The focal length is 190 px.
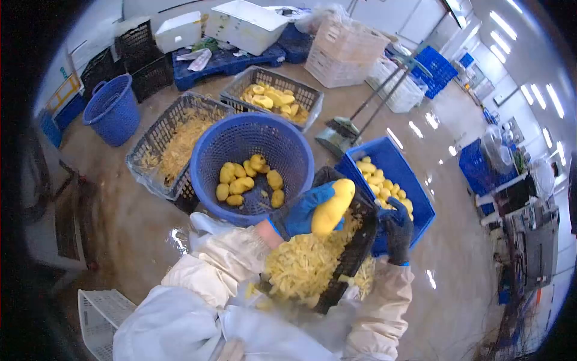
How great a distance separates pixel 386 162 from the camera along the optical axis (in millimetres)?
1106

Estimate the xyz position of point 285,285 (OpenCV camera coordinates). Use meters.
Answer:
(-0.057, 0.302, 0.548)

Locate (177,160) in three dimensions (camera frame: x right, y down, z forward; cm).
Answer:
(-68.1, -17.6, 82.9)

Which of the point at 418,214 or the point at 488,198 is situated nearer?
the point at 418,214

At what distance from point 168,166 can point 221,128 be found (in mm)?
474

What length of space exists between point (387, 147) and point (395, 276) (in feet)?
2.96

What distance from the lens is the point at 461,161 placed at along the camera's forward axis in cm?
170.8

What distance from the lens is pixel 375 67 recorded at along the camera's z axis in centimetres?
154.4

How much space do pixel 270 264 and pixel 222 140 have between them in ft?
1.78

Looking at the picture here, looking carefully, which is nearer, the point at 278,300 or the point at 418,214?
the point at 278,300

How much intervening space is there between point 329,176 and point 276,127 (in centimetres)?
31.4

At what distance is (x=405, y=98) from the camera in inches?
59.63

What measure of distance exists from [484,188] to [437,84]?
5.938ft

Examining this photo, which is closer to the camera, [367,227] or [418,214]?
[367,227]

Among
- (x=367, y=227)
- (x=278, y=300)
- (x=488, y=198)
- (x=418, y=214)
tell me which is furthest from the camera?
(x=488, y=198)

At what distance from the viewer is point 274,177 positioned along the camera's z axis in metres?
1.00

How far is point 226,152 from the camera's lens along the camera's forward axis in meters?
0.81

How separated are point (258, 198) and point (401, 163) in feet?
2.90

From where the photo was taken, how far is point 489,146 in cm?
122.7

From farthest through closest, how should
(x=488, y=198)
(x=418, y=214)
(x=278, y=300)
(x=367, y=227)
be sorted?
(x=488, y=198), (x=418, y=214), (x=367, y=227), (x=278, y=300)

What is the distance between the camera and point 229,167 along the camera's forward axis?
87.2cm

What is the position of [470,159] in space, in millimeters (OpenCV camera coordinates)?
(2158, -423, 1611)

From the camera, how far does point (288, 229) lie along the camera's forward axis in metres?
0.36
